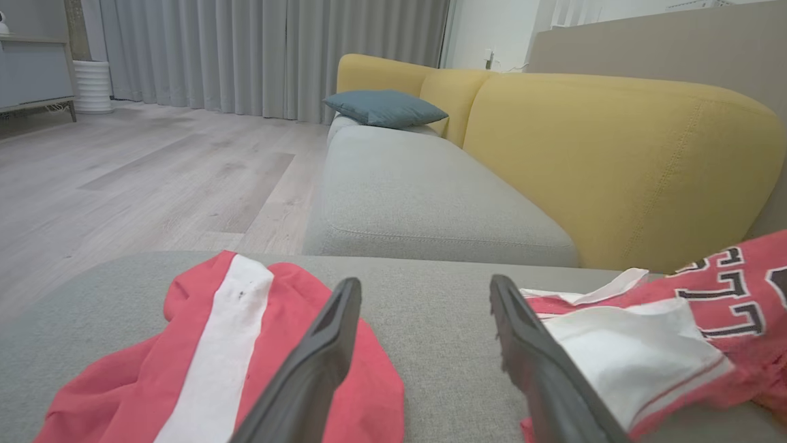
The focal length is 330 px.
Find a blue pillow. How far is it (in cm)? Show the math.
Location: (376, 108)
Opposite edges: (334, 109), (439, 109)
Apparent span = 439 - 334 = 105 px
Physical span ≈ 54.1 cm
Depth = focal length · physical span / apparent span = 330 · 54.1 / 105 = 170.0 cm
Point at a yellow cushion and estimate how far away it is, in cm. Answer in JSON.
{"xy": [642, 157], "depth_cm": 62.1}
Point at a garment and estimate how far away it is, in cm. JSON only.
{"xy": [146, 416], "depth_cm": 17.7}
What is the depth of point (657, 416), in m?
0.22
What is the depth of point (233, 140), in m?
2.30
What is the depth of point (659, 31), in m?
0.94
